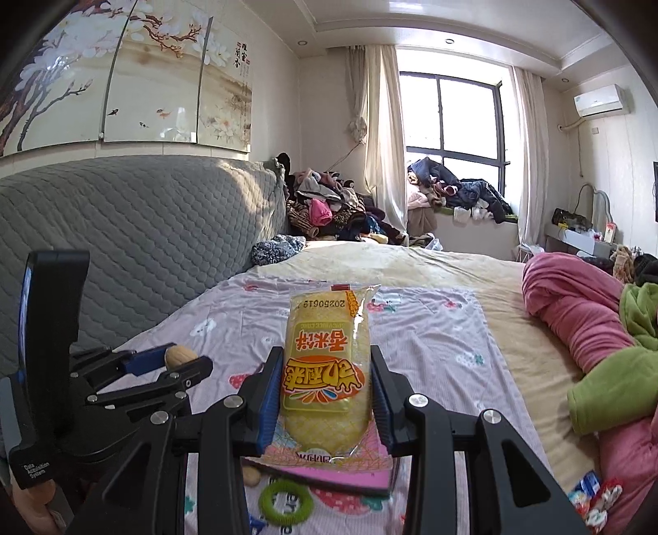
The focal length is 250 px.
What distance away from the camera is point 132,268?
0.645 meters

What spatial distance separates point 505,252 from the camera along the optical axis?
7.689 ft

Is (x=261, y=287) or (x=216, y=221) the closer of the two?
(x=261, y=287)

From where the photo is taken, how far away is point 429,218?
2.472 metres

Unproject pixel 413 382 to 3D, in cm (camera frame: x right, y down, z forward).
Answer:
(18.4, 20.0, 48.6)

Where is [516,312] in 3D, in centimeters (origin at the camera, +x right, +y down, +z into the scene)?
(69.6, 9.0, 73.4)

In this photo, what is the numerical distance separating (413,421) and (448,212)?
282.7 cm

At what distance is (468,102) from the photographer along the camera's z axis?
2.332 meters

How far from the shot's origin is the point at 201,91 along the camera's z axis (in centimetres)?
98.2

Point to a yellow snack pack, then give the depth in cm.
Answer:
(327,362), 10.1 cm

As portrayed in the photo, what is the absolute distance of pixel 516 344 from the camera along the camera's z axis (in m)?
0.566

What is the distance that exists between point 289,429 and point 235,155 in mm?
1812

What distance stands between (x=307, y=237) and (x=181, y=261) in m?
1.077

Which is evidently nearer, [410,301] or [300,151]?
[410,301]

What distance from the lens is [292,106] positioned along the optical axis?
7.117 ft

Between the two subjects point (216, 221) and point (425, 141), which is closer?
point (216, 221)

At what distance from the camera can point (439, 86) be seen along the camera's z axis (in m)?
2.341

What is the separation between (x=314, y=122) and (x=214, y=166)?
180.2 centimetres
